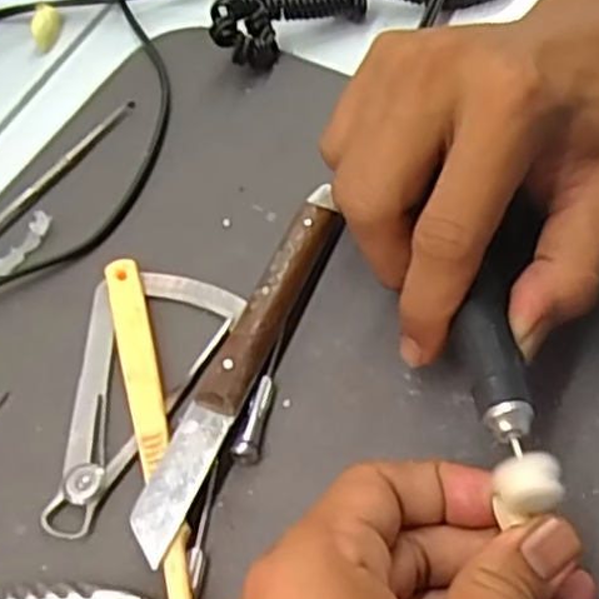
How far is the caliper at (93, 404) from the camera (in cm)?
28.6
